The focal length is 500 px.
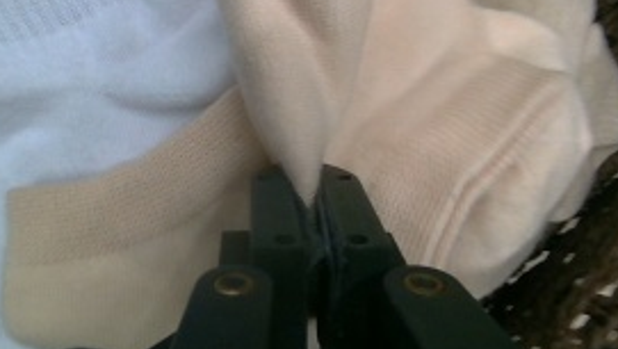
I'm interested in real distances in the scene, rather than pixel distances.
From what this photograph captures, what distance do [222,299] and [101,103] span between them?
0.069 metres

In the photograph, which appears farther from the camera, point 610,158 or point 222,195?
point 610,158

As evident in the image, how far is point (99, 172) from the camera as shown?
4.54 inches

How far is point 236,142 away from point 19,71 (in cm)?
5.4

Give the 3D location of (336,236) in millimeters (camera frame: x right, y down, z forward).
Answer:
(4, 10, 84)

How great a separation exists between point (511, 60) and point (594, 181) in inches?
3.63

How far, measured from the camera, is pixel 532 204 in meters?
0.104

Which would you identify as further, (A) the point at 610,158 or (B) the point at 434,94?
(A) the point at 610,158

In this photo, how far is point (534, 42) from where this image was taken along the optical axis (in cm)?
12.5

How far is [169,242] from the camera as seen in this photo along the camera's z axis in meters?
0.096

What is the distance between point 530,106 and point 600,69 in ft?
0.233

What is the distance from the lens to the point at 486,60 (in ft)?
0.391

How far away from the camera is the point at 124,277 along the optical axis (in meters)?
0.093

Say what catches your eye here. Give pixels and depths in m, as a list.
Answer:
- white sock [33,60]: 0.106 m
- beige sock [454,106]: 0.112 m

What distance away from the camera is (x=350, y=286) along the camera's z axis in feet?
0.262

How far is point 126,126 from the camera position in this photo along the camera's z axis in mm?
116

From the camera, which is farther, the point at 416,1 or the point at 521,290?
the point at 521,290

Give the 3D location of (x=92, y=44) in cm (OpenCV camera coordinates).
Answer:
(-5.0, -3.0, 11.0)
